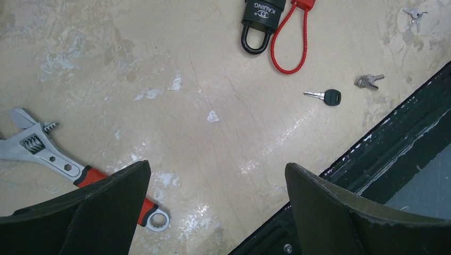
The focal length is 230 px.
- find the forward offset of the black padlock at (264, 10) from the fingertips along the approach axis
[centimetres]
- 25.7 centimetres along the approach axis.
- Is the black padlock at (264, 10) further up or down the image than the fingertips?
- The black padlock at (264, 10) is further up in the image.
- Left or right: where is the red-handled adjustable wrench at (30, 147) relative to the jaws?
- Left, no doubt.
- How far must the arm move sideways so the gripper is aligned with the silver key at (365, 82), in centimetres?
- Something like 23.3 centimetres right.
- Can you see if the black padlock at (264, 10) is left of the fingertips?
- No
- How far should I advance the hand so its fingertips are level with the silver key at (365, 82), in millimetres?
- 224 millimetres in the pointing direction.
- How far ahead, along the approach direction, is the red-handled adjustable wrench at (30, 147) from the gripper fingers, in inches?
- The red-handled adjustable wrench at (30, 147): 3.5 inches.
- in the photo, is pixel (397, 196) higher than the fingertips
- No.
